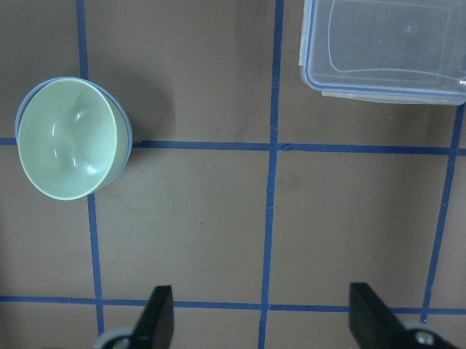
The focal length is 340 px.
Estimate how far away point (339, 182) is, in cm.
44.8
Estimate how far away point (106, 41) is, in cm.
41.7
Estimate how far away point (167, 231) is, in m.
0.470
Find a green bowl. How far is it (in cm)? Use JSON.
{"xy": [68, 138], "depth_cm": 43.2}
